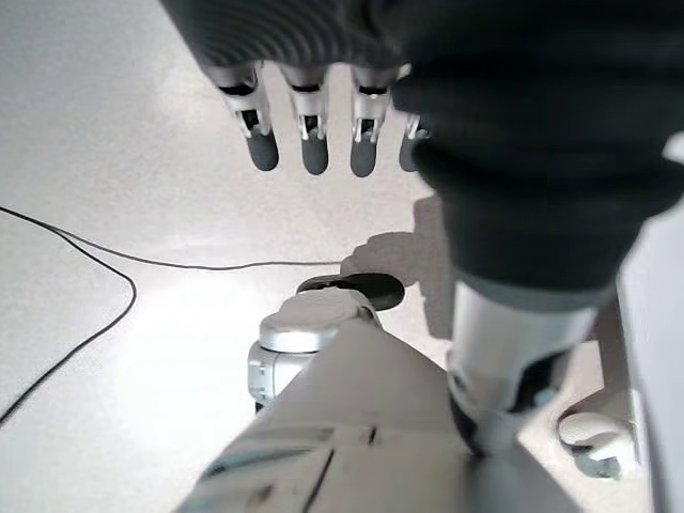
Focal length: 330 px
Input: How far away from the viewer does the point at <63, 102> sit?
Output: 25.9 inches or so.
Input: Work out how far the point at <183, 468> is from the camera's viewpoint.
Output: I'd estimate 23.8 inches.
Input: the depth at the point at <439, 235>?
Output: Close to 25.3 inches.
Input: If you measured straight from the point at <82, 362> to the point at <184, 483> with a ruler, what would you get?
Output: Somewhere around 11.5 inches.
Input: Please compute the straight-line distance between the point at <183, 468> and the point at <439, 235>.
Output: Roughly 25.5 inches.
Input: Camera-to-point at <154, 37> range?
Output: About 26.3 inches.
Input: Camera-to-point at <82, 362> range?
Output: The point at <82, 362> sits about 24.4 inches away.
